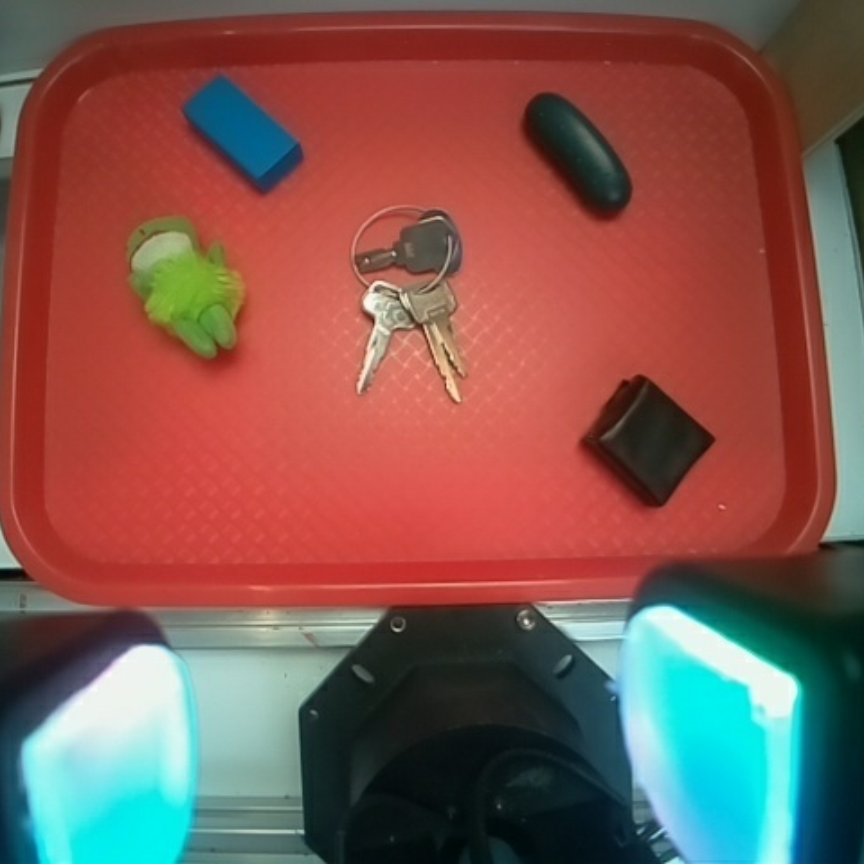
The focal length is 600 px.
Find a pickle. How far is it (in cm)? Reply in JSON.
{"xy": [578, 155], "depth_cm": 29.8}
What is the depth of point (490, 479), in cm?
29.8
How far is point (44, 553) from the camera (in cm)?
28.2
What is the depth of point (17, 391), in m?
0.287
